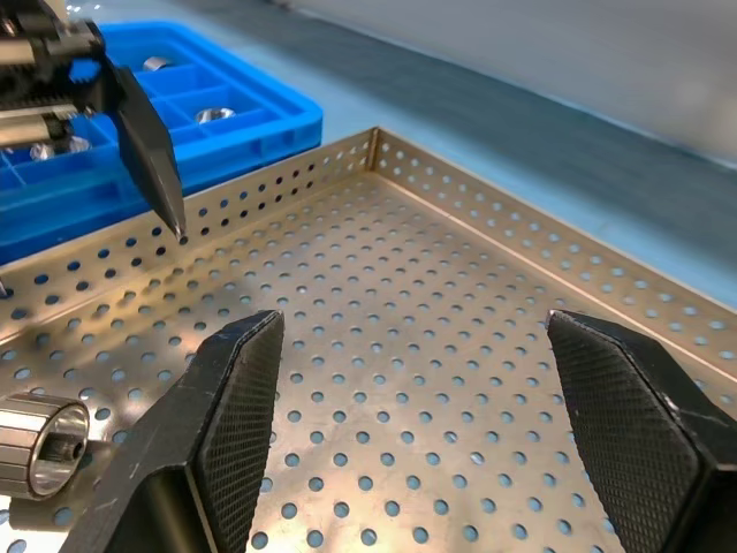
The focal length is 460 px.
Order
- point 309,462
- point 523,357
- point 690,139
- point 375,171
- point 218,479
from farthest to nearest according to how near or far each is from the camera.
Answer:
point 690,139, point 375,171, point 523,357, point 309,462, point 218,479

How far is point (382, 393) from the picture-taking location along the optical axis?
0.756 ft

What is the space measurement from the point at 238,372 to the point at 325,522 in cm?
14.0

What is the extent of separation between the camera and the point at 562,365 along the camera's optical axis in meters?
0.097

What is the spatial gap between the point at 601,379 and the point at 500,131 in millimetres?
445

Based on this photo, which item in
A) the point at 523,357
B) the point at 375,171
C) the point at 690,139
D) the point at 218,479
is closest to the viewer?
the point at 218,479

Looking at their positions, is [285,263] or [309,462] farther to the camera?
[285,263]

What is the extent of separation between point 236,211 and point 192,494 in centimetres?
25.1

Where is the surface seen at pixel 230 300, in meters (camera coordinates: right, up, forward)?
(-0.073, -0.015, 0.260)

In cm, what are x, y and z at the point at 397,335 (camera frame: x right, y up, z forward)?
(2.2, -3.5, 25.9)

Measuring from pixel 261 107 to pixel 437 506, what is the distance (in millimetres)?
300

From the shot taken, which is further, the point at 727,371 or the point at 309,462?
the point at 727,371

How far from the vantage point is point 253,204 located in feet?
0.989

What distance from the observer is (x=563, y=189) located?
40.7 centimetres

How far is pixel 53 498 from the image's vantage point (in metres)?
0.175

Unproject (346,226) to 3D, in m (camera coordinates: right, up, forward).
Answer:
(-0.010, 0.034, 0.325)

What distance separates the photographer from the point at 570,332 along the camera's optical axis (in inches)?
3.67

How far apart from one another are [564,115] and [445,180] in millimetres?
283

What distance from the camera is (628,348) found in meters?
0.076

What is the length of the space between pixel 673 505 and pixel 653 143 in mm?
559

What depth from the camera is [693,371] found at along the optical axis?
0.269m

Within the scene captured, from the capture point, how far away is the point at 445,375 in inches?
9.58
